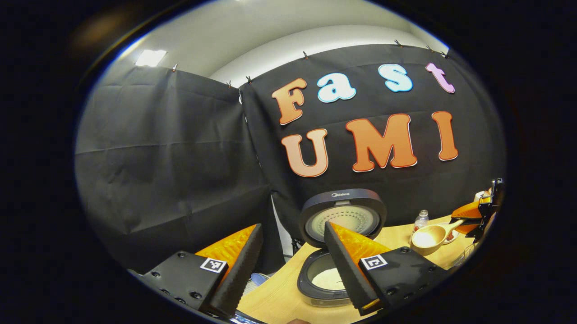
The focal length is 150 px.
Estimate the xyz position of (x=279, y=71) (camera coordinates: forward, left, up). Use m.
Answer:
(0.973, 0.069, 0.848)

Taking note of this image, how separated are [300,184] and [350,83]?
839mm

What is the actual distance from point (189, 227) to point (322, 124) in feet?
3.196

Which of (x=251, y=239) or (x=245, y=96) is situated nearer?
(x=251, y=239)

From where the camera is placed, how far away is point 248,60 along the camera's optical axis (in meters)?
1.277

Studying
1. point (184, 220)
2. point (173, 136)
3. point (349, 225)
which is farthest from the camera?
point (173, 136)

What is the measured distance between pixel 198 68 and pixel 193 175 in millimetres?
1932

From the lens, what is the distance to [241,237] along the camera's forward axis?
0.363 ft

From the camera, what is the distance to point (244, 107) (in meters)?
1.171

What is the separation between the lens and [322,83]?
0.798 m

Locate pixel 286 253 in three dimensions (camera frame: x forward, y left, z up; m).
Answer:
(1.217, 0.022, -1.074)

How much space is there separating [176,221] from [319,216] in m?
0.608

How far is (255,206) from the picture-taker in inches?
38.21

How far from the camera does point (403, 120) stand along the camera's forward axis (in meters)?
0.547

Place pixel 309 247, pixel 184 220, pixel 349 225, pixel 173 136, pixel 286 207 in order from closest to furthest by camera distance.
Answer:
pixel 349 225 < pixel 184 220 < pixel 173 136 < pixel 309 247 < pixel 286 207

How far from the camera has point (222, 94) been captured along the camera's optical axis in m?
0.988

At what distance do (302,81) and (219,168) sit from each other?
866mm

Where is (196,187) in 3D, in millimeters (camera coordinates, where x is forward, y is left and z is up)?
(627, 471, -147)

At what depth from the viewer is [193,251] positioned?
1.494ft

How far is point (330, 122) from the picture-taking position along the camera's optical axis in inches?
31.71

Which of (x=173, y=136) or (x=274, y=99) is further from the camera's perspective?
(x=274, y=99)

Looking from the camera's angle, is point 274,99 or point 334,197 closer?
point 334,197

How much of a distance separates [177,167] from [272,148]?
722mm
